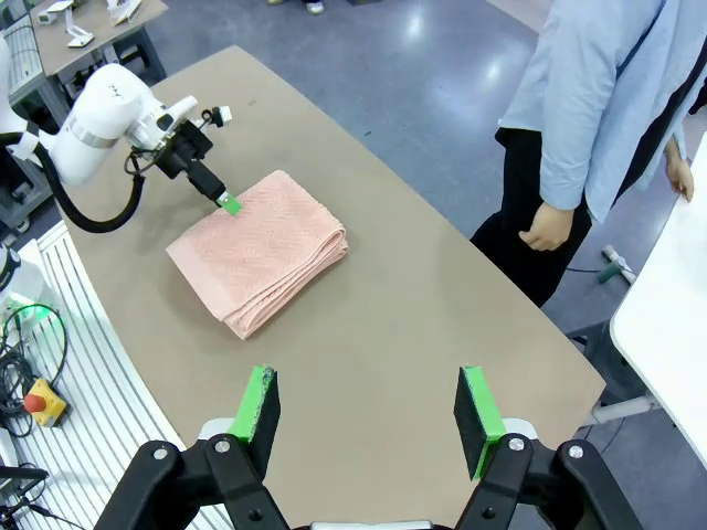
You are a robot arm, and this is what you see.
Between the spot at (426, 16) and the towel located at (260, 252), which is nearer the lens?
the towel located at (260, 252)
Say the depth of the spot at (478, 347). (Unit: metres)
0.629 m
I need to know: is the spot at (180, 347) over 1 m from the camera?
no
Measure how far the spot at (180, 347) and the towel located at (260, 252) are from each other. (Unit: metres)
0.204 m
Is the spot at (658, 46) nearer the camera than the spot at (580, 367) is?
yes
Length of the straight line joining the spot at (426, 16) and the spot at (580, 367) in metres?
2.852 m
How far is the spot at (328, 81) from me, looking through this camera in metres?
2.129 m
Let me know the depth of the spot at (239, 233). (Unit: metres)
0.636 m
